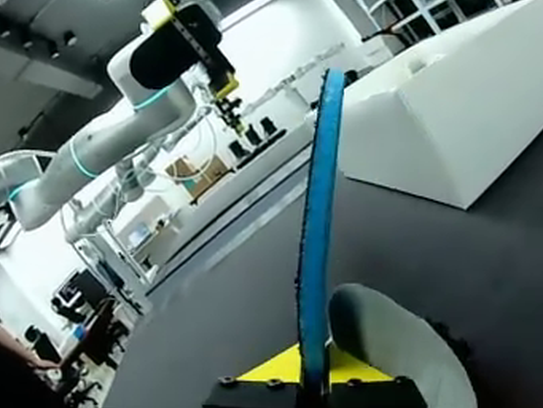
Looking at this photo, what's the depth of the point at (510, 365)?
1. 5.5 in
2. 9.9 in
1.
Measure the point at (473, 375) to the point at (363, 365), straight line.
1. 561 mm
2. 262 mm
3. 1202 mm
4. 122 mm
4.
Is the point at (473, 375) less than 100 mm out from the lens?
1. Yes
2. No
2.
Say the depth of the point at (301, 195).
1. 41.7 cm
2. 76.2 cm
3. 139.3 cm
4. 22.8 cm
2.
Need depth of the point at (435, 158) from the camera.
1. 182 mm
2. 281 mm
2.
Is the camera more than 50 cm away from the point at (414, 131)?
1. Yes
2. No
2.
